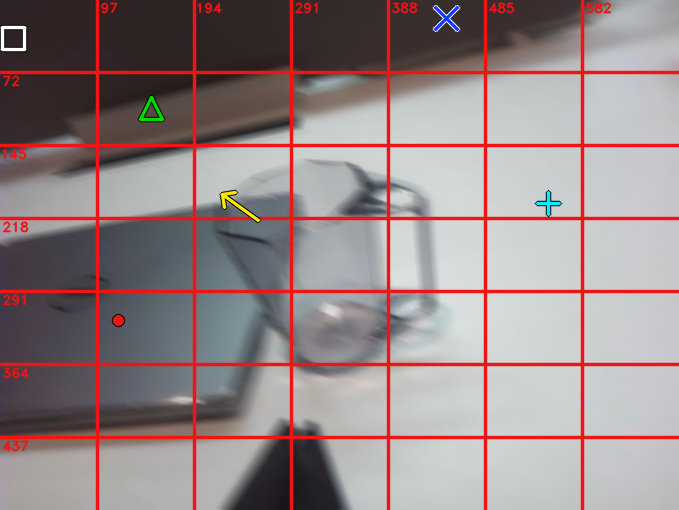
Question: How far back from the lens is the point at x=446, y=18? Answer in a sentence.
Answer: Its depth is about 26.7 inches.

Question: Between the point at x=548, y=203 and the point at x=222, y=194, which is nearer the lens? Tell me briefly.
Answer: Going with the point at x=548, y=203.

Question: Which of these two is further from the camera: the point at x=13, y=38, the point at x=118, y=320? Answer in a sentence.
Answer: I think the point at x=13, y=38.

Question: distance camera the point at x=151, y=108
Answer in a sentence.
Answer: I'd say 28.9 inches.

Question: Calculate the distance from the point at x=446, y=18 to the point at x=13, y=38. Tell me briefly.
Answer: Around 24.6 inches, point to point.

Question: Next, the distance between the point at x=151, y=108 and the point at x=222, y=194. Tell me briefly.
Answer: Around 12.0 inches, point to point.

